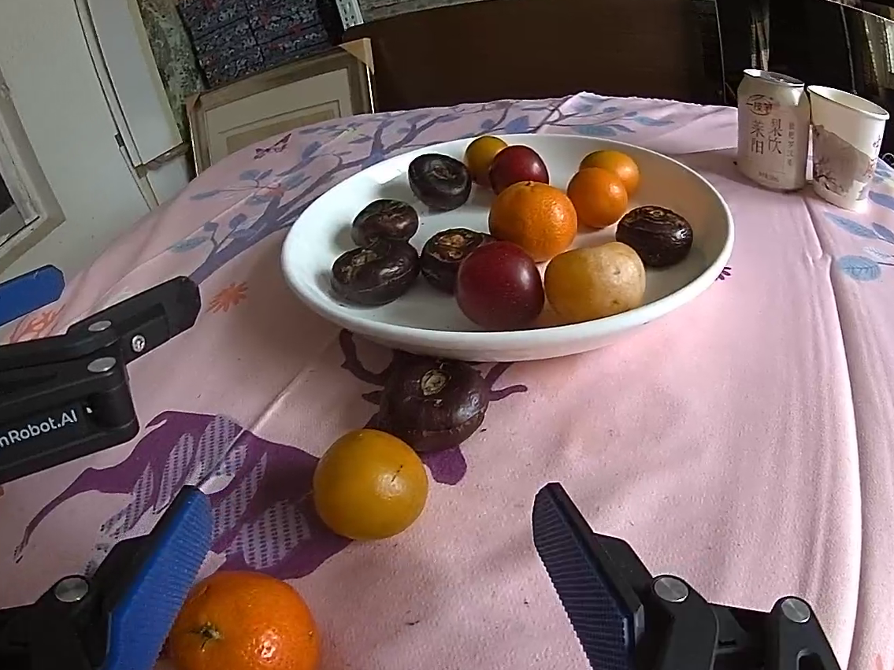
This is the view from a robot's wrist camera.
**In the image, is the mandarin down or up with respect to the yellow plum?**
down

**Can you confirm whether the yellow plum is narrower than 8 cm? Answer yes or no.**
Yes.

